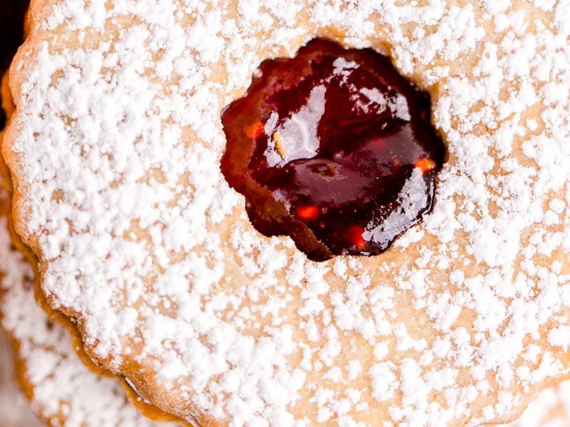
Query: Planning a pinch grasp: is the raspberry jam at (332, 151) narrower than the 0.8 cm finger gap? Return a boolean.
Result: False
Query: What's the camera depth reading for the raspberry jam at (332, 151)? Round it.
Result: Approximately 15 cm.
